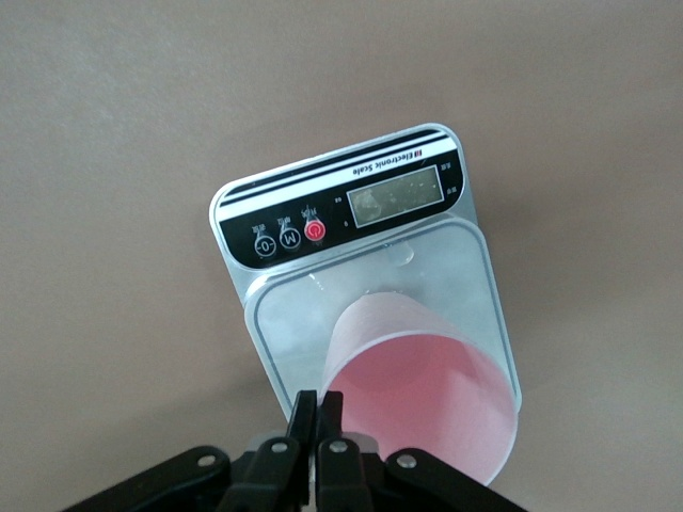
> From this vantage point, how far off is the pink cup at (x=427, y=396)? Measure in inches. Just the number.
8.7
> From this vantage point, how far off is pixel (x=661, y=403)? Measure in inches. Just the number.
13.1
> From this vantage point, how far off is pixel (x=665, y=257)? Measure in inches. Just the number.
11.8
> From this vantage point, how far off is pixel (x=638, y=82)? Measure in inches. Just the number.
10.4
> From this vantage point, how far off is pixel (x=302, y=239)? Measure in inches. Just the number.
9.1
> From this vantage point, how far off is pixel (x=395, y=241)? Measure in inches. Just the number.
9.1
